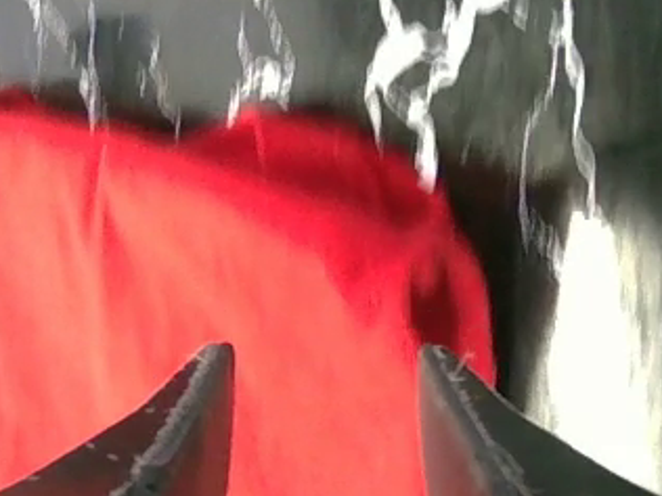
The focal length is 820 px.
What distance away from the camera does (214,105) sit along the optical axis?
0.247 metres

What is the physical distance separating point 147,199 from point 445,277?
0.089 meters

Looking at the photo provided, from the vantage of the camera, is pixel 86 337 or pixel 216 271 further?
pixel 86 337

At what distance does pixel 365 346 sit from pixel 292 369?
0.028 meters

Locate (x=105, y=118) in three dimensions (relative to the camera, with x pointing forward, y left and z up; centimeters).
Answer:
(28.0, 7.7, 4.4)

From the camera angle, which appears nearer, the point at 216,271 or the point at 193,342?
the point at 216,271

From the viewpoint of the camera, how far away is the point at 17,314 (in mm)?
308

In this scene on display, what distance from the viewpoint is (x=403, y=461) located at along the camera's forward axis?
203 mm

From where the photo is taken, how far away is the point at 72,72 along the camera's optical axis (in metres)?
0.286

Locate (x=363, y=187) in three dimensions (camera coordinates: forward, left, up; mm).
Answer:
(208, -8, 15)

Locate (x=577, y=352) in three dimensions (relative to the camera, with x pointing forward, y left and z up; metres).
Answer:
(0.193, -0.058, -0.025)

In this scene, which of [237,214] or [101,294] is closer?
[237,214]

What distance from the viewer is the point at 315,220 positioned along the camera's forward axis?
19.2 centimetres

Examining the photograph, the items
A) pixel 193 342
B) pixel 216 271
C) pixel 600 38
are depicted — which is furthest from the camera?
pixel 193 342

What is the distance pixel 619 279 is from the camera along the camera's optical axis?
18.2 centimetres

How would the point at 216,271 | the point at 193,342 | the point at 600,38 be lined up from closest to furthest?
the point at 600,38 < the point at 216,271 < the point at 193,342

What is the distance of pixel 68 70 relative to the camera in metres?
0.287

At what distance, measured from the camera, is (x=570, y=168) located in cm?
18.2

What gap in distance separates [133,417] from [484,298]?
10.7cm

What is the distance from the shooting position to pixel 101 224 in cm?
24.7

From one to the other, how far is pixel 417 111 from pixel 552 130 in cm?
3.5

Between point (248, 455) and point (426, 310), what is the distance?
0.273ft

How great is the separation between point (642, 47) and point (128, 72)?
16.5cm
